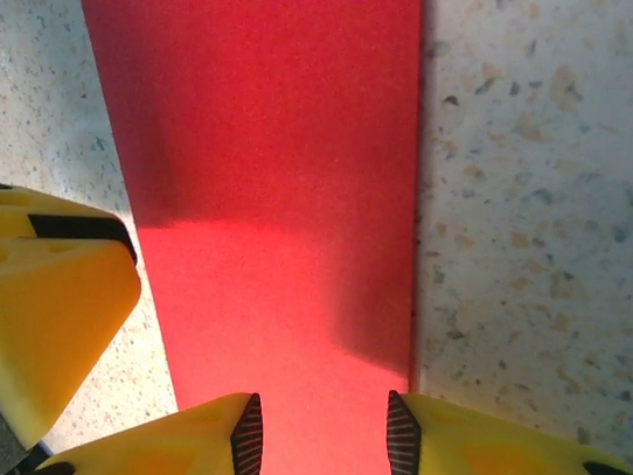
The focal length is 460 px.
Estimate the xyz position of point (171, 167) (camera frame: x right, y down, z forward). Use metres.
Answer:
(-0.041, -0.020, 0.129)

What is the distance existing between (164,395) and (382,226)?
137 millimetres

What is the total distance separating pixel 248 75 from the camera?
3.92 inches

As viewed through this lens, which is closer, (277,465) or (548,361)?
(548,361)

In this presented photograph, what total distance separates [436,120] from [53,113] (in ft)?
0.502

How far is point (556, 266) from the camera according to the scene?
0.231 ft

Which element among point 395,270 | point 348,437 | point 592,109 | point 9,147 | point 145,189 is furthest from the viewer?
point 9,147

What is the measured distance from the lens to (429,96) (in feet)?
0.248

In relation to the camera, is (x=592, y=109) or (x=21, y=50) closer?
(x=592, y=109)

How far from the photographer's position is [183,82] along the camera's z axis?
0.376 ft

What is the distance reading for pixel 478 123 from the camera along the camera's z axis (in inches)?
2.83

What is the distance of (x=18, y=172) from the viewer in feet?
0.700

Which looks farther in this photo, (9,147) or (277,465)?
(9,147)

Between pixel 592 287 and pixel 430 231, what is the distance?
27mm

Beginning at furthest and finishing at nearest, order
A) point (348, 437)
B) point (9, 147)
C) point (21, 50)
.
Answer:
point (9, 147) > point (21, 50) > point (348, 437)

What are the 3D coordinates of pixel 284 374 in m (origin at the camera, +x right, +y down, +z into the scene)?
(-0.009, 0.037, 0.124)

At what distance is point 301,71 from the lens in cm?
9.0

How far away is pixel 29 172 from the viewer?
0.204 meters

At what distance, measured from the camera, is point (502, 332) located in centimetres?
8.0

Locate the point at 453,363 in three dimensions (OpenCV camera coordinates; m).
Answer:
(0.027, 0.025, 0.088)

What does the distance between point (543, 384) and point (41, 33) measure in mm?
182

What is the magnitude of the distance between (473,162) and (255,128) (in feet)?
0.166

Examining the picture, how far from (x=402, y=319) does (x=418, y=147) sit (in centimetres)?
3.5
